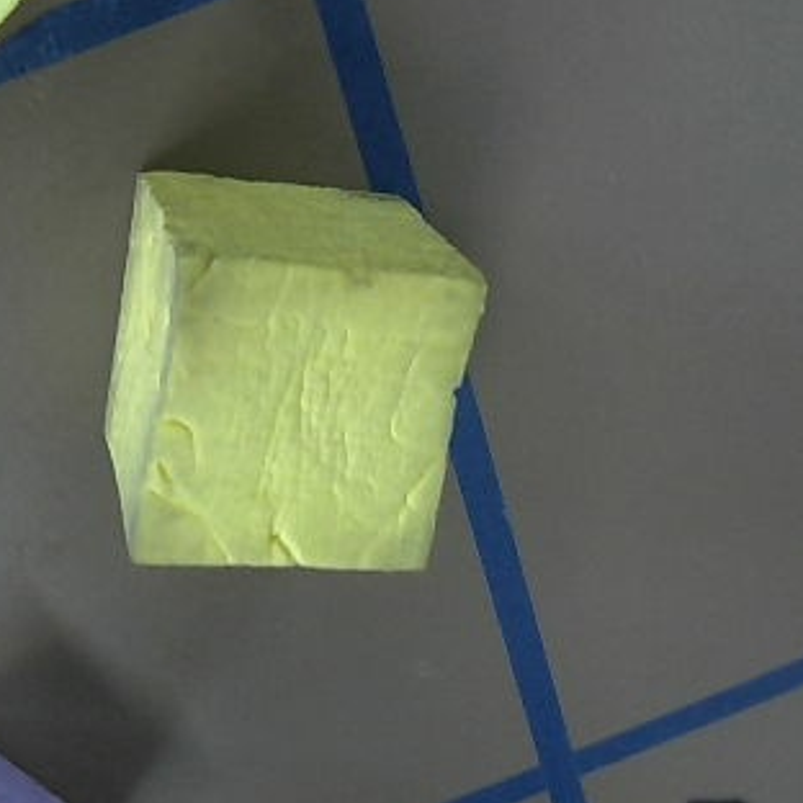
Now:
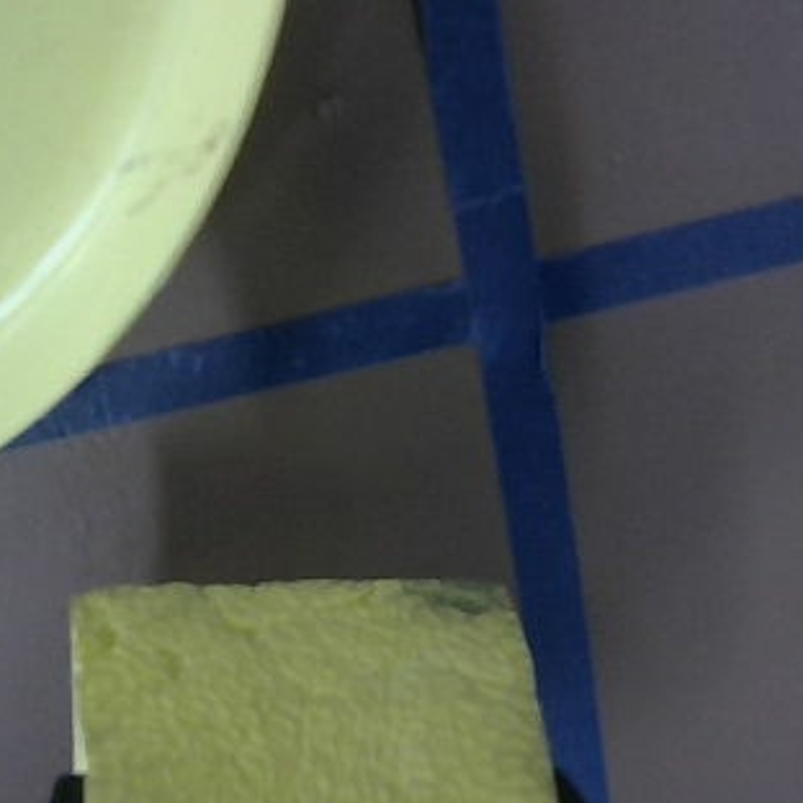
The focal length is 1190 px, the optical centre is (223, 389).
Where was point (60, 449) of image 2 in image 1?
[23, 83]
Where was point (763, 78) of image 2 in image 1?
out of view
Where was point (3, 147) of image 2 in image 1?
out of view
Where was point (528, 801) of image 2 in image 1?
moved
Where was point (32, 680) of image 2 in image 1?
[22, 292]
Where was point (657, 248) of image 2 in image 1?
out of view
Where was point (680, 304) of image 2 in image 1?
out of view
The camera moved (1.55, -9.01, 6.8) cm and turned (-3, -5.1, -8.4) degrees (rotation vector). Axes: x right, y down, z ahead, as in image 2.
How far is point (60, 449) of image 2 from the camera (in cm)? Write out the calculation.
Same point in image 1: (23, 83)
Lens distortion: small
Corrected for the turn = (23, 83) rotated by (3, 5.1, 8.4) degrees = (179, 0)
Disparity in y = 0 - 449 = -449 px
Pixels from centre = 0 - 389 = -389 px
Depth = (focal length × move down - pixels from centre × move ahead) / disparity = (1190 × (-9.01) - (-389) × 6.8) / (-449) = (-10721.9 - (-2645.2)) / (-449) = -8076.7 / (-449) = 18.0 cm
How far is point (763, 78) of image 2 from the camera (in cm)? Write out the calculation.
Same point in image 1: out of view, so can't triangulate
Estimated depth ≈ 15.9 cm
